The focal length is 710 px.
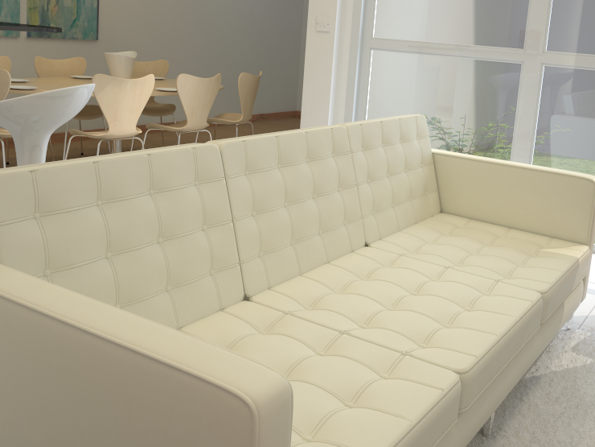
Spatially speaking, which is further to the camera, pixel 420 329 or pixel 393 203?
pixel 393 203

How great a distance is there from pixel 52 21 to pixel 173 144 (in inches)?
66.7

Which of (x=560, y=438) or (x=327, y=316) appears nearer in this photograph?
(x=327, y=316)

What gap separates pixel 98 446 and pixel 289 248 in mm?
1235

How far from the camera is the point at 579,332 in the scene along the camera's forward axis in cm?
331

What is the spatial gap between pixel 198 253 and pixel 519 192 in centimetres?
179

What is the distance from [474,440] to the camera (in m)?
2.40

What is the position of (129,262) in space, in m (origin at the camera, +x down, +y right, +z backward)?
(0.10, -0.44, -1.90)

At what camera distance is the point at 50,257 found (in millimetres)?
1712

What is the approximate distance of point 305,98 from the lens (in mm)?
5481

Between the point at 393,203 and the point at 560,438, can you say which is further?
the point at 393,203

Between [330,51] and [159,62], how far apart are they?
2346mm

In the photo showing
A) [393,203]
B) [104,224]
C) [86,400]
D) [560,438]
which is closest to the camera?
[86,400]

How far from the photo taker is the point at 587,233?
10.4 ft

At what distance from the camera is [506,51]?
4.68 meters

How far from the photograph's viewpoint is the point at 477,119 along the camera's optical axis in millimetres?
4898

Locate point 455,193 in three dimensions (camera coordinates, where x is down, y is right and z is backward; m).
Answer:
(-0.15, 0.78, -3.47)

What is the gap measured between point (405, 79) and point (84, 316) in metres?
4.16

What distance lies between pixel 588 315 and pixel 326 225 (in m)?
1.68

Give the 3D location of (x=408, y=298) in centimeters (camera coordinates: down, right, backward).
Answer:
(25, 37, -239)

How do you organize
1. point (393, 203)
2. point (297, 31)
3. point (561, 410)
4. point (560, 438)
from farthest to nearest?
point (297, 31)
point (393, 203)
point (561, 410)
point (560, 438)

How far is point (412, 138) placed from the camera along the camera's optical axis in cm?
333

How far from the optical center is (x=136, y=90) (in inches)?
196
